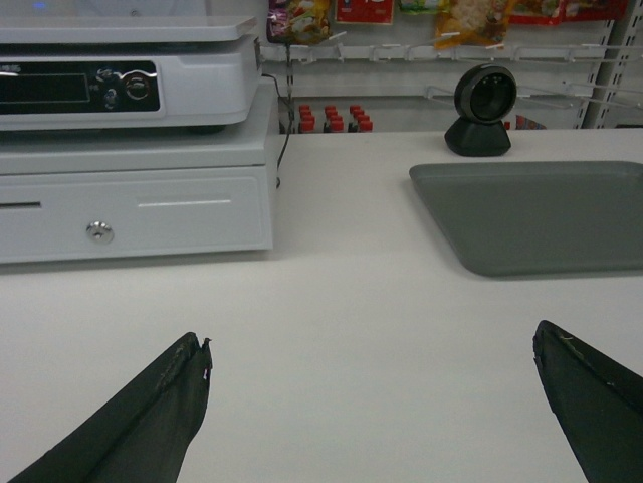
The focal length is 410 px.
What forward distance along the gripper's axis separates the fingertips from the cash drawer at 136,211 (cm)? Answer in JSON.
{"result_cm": 24.3}
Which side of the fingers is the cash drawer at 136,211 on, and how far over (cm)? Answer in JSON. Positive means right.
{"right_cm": -17.2}
